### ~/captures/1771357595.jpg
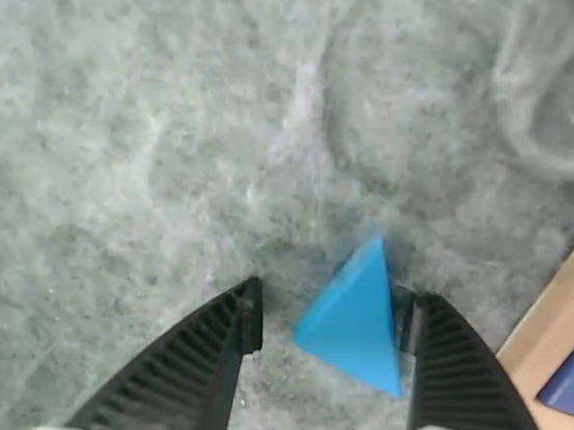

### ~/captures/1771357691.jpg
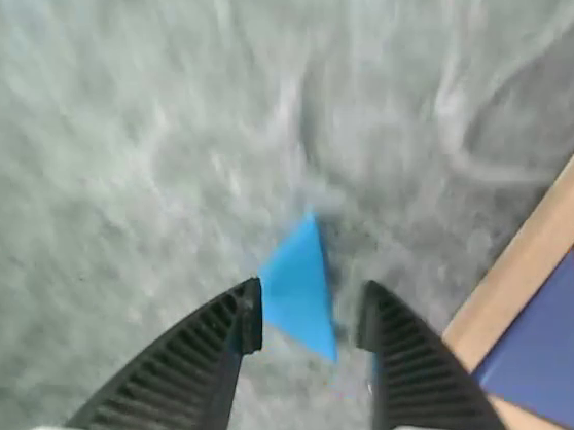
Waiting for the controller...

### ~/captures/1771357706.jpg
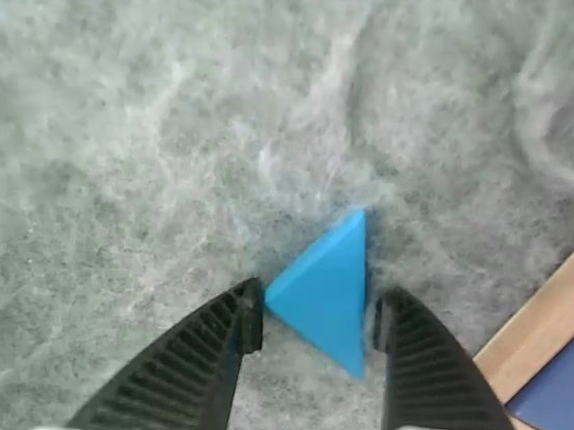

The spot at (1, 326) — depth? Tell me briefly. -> Roughly 5.0 inches.
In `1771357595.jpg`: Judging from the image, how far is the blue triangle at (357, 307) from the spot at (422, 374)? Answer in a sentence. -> It's about 1.0 inches.
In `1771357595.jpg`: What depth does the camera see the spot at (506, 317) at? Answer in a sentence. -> I'd say 4.8 inches.
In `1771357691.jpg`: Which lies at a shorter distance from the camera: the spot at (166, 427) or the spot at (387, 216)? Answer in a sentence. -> The spot at (166, 427) is closest.
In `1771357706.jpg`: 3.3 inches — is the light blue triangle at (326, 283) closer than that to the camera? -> No.
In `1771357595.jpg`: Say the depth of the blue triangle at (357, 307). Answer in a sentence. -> Its depth is about 4.5 inches.
